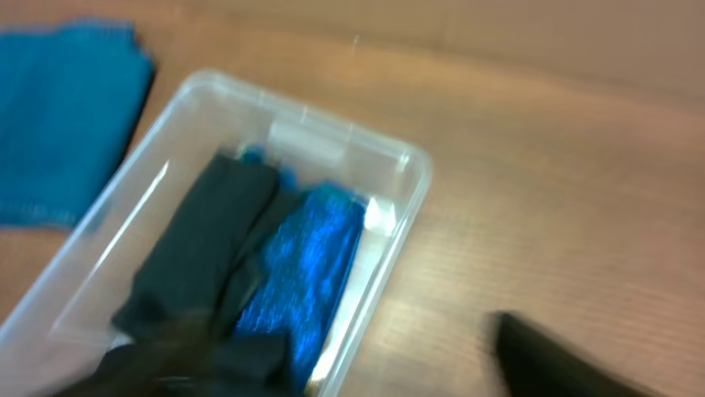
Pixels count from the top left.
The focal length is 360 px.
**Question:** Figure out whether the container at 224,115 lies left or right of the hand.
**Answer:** Left.

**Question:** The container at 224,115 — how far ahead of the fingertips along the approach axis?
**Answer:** Approx. 333 mm.

